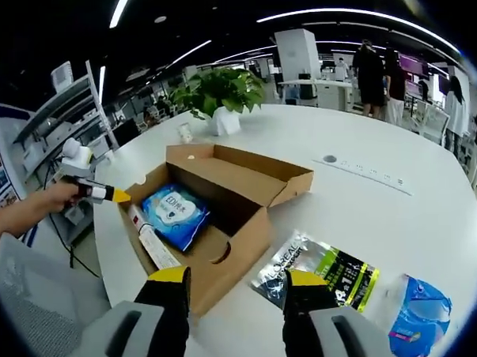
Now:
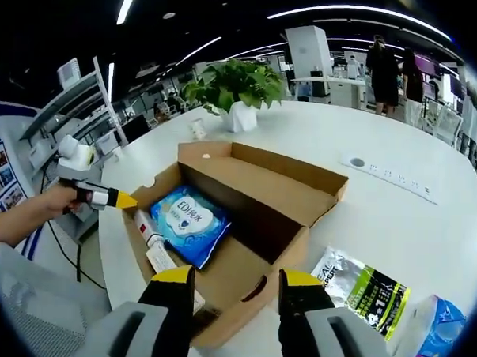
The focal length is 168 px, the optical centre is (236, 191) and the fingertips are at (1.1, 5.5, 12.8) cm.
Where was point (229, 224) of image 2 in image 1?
[208, 213]
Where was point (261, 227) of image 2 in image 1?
[233, 213]
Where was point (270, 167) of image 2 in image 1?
[246, 165]
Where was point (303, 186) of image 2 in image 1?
[273, 180]
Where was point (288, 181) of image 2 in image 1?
[260, 176]
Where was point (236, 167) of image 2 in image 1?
[217, 166]
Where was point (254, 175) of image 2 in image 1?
[231, 172]
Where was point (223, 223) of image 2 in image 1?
[203, 212]
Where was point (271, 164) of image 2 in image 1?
[247, 162]
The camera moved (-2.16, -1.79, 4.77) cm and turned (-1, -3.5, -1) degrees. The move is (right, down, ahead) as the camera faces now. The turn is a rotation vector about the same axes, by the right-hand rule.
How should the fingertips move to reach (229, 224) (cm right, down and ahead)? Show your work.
Same point in image 1: (208, 213)
Lens distortion: small
Without the rotation = (208, 213) rotated by (1, 3.5, 1) degrees = (218, 209)
Disparity in y = 209 - 224 = -15 px
Pixels from centre = 209 - 191 = 18 px
Depth = (focal length * move down - pixels from centre * move ahead) / disparity = (168 * (-1.79) - 18 * 4.77) / (-15) = (-300.72 - 85.86) / (-15) = -386.58 / (-15) = 25.8 cm
Right of the camera = (x - centre x) * depth / focal length = (229 - 236) * 25.8 / 168 = -1.1 cm
Down from the camera = (y - centre y) * depth / focal length = (224 - 191) * 25.8 / 168 = 5.1 cm
From the fingertips = (right, down, depth) - fingertips = (-1.1, 5.1, 25.8) - (1.1, 5.5, 12.8) = (-2.2, -0.4, 13.0) cm
Between the fingers? no
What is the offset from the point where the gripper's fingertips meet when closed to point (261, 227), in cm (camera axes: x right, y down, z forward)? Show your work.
Same point in image 1: (233, 213)
Lens distortion: small
Without the rotation = (233, 213) rotated by (1, 3.5, 1) degrees = (243, 210)
Disparity in x = 243 - 261 = -18 px
Pixels from centre = 243 - 236 = 7 px
Depth = (focal length * move right - pixels from centre * move ahead) / disparity = (168 * (-2.16) - 7 * 4.77) / (-18) = (-362.88 - 33.39) / (-18) = -396.27 / (-18) = 22.0 cm
Right of the camera ≈ 3.3 cm
Down from the camera ≈ 4.9 cm
From the fingertips = (right, down, depth) - fingertips = (3.3, 4.9, 22.0) - (1.1, 5.5, 12.8) = (2.2, -0.6, 9.2) cm
Between the fingers? no
